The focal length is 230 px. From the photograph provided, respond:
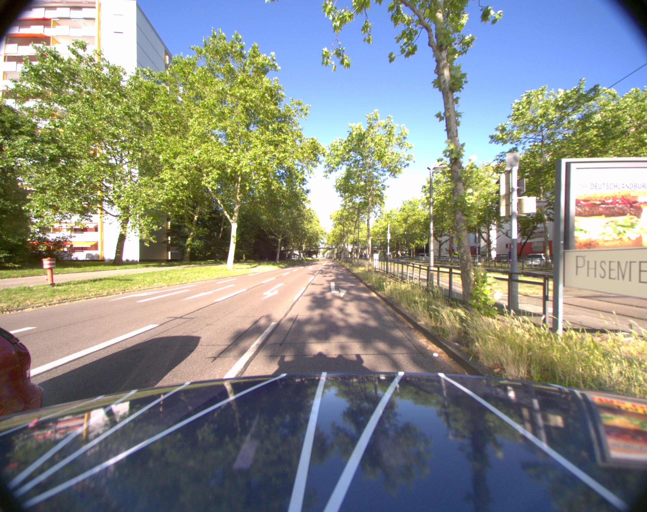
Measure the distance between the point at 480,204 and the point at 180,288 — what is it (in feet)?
47.5

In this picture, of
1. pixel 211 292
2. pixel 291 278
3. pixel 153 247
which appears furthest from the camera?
pixel 153 247

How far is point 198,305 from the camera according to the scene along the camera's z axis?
8.44 m

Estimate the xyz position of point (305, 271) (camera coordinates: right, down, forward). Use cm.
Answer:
(-221, 142, 2563)

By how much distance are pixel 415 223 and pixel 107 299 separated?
41469 mm

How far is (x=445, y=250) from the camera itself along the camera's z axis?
7442 cm

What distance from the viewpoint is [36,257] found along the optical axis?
16312mm

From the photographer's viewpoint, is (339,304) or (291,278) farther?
(291,278)

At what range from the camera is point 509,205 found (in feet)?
18.6

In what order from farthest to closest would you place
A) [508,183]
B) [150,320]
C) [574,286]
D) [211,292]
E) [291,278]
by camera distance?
1. [291,278]
2. [211,292]
3. [150,320]
4. [508,183]
5. [574,286]

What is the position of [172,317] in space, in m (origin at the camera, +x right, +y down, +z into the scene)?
(-4.58, 1.77, 6.83)

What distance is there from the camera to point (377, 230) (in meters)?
63.3

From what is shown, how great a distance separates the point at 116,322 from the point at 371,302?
768 cm

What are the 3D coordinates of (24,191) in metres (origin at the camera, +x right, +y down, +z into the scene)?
(-19.05, -4.21, 14.42)

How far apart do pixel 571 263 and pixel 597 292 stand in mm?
558

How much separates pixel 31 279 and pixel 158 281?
6.37 metres

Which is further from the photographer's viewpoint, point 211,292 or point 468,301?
point 211,292

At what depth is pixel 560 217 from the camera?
3245 mm

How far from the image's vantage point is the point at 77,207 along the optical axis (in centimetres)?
1418

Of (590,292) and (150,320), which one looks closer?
(590,292)

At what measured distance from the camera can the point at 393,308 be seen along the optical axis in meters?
6.41

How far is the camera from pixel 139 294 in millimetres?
11245

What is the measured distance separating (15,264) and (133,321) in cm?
1541
